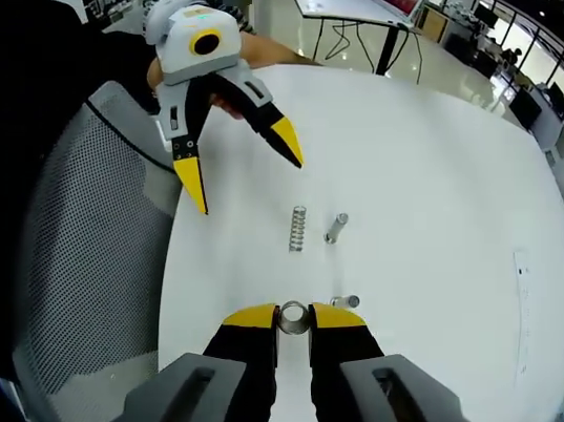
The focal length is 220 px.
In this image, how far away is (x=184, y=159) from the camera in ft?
0.544

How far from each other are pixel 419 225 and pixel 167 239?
0.354 metres

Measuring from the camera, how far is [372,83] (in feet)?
1.376

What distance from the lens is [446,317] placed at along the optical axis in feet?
0.679

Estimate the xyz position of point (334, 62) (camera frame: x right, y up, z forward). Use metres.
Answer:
(0.455, 1.304, 1.602)

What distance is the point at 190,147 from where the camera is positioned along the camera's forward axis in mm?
168

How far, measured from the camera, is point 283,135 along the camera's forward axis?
0.652ft

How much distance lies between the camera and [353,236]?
0.852 feet

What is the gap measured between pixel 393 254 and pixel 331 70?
42.4 cm

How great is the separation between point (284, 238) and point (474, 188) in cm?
36.5

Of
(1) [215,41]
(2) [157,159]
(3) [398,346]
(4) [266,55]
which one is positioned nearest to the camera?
(1) [215,41]

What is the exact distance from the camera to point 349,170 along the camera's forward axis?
0.304 metres

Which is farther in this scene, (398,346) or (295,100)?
(295,100)

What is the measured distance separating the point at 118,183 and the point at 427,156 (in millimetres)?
470

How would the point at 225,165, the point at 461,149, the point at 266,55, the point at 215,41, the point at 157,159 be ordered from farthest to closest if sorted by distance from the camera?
1. the point at 266,55
2. the point at 461,149
3. the point at 225,165
4. the point at 157,159
5. the point at 215,41

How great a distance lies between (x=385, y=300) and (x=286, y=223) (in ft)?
0.500

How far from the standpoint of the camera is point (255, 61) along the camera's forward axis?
1.358 feet

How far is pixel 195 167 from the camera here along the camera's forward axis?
0.552ft

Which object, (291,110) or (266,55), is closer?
(291,110)

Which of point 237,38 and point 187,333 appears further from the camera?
point 187,333

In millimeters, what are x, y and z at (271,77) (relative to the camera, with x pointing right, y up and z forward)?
(-24, 287, 416)

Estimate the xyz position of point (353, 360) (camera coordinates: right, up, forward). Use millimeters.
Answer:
(24, -50, 60)

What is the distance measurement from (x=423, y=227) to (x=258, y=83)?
276 mm
